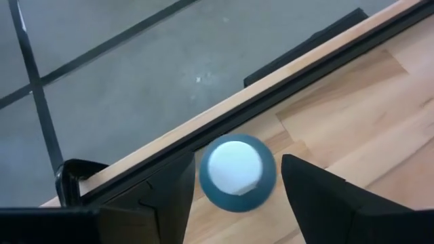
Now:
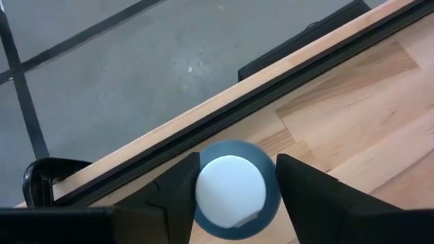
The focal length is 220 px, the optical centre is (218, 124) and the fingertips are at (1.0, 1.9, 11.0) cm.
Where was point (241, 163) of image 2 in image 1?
[243, 147]
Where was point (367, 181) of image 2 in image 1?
[362, 176]
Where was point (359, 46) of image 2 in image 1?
[350, 55]
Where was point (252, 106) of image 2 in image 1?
[253, 112]
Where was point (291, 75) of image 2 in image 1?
[288, 82]
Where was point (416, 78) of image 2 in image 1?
[405, 82]
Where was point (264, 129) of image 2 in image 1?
[265, 131]
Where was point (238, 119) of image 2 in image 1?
[241, 123]
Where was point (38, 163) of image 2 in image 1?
[67, 163]
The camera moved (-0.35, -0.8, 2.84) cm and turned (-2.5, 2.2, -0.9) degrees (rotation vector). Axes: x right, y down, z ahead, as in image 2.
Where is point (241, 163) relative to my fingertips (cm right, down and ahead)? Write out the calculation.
In image 1: (243, 147)
Lens distortion: small
Without the rotation = (243, 147) rotated by (2.5, -2.2, 0.9) degrees = (234, 138)
Disparity in y = 138 - 163 = -25 px
Pixels from centre = 138 - 124 = 14 px
Depth = (focal length * move down - pixels from centre * move ahead) / disparity = (220 * (-0.8) - 14 * 2.84) / (-25) = (-176 - 39.76) / (-25) = -215.76 / (-25) = 8.6 cm
Right of the camera = (x - centre x) * depth / focal length = (241 - 218) * 8.6 / 220 = 0.9 cm
Down from the camera = (y - centre y) * depth / focal length = (163 - 124) * 8.6 / 220 = 1.5 cm
Offset = (right, down, depth) - fingertips = (0.9, 1.5, 8.6) - (1.0, 1.9, 11.0) = (-0.1, -0.4, -2.4) cm
Between the fingers? maybe
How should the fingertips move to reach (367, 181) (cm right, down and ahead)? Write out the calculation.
In image 1: (362, 176)
Lens distortion: small
Without the rotation = (362, 176) rotated by (2.5, -2.2, 0.9) degrees = (348, 167)
Disparity in x = 348 - 367 = -19 px
Pixels from centre = 348 - 218 = 130 px
Depth = (focal length * move right - pixels from centre * move ahead) / disparity = (220 * (-0.35) - 130 * 2.84) / (-19) = (-77 - 369.2) / (-19) = -446.2 / (-19) = 23.5 cm
Right of the camera = (x - centre x) * depth / focal length = (367 - 218) * 23.5 / 220 = 15.9 cm
Down from the camera = (y - centre y) * depth / focal length = (181 - 124) * 23.5 / 220 = 6.1 cm
Offset = (right, down, depth) - fingertips = (15.9, 6.1, 23.5) - (1.0, 1.9, 11.0) = (14.9, 4.2, 12.5) cm
Between the fingers? no
